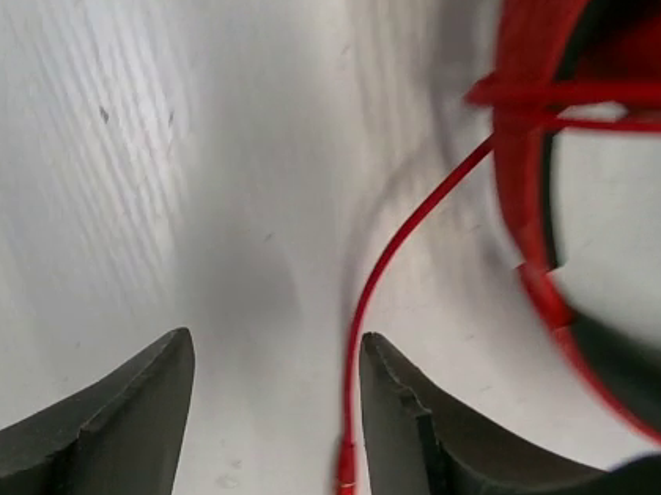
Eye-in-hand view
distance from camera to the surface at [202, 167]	6.5 inches
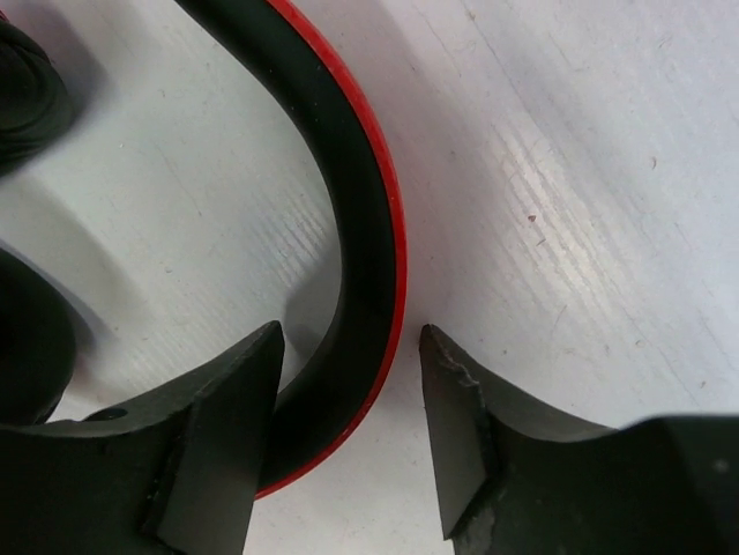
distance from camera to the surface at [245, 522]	4.5 inches
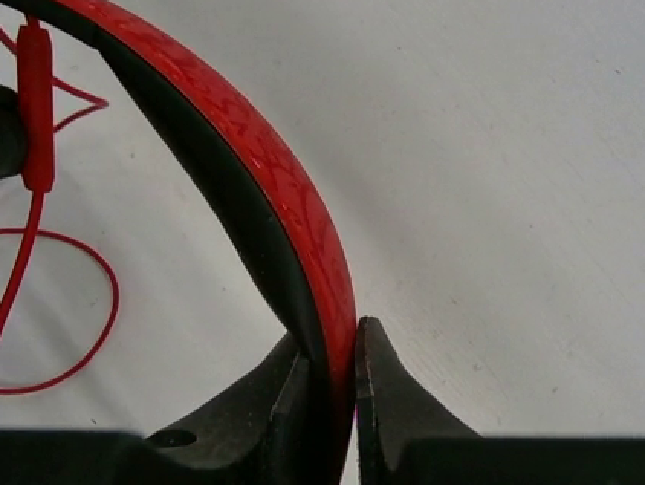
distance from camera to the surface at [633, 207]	14.3 inches
